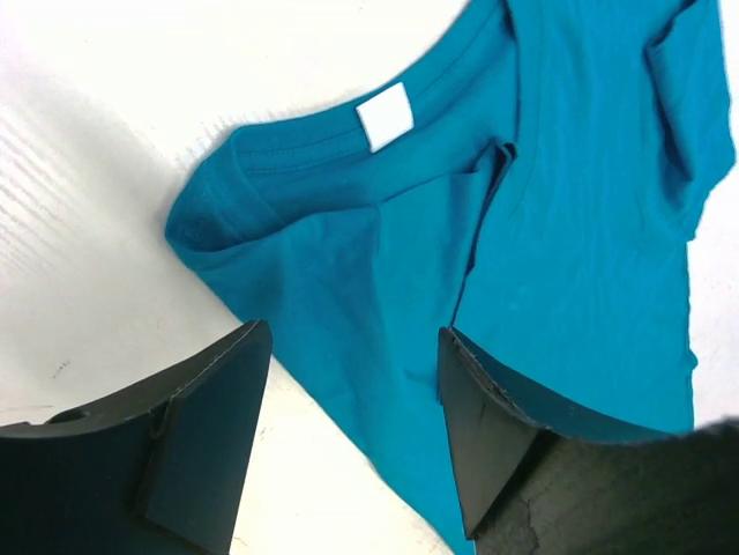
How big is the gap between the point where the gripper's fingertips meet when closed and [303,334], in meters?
0.090

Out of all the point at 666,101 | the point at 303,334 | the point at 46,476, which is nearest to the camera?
the point at 46,476

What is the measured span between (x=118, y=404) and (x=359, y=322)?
16.9 cm

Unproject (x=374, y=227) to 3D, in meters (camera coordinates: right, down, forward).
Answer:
(0.004, -0.027, 0.218)

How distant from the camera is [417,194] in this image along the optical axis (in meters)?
0.238

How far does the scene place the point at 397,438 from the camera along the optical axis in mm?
297

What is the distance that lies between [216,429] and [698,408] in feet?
2.099

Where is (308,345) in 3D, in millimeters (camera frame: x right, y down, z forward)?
(-31, 33, 239)

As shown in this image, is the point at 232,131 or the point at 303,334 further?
the point at 303,334

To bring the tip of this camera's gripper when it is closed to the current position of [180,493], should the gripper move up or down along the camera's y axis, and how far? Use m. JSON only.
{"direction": "down", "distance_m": 0.021}

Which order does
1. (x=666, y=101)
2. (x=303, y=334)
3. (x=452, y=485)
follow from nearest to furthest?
(x=303, y=334), (x=666, y=101), (x=452, y=485)

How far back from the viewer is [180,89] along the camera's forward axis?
0.172 m

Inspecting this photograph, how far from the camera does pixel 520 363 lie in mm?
338

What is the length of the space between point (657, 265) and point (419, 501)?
278 millimetres

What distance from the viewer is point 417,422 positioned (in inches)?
11.85

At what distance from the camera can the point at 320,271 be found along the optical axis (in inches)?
8.73

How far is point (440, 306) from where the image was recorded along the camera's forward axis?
0.892 feet

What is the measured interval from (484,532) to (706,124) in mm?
393

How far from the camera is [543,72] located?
251 mm

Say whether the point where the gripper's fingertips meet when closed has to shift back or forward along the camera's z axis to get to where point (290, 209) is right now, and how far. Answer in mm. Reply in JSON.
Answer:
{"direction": "forward", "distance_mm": 59}

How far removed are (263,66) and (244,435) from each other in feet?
0.470

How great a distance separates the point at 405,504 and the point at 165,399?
291mm

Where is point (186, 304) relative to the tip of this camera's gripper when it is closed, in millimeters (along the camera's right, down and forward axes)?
(-76, -7, 52)

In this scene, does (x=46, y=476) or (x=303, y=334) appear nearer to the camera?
(x=46, y=476)

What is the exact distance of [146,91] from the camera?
16.7 cm

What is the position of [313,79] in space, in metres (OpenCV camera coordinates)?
(-0.023, -0.088, 0.195)
